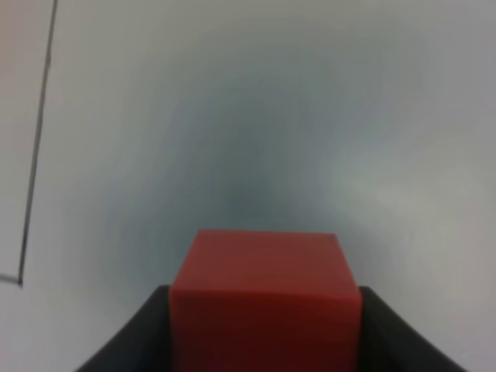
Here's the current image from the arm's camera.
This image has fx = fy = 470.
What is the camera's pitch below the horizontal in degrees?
82 deg

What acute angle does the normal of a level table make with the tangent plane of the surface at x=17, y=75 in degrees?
90 deg

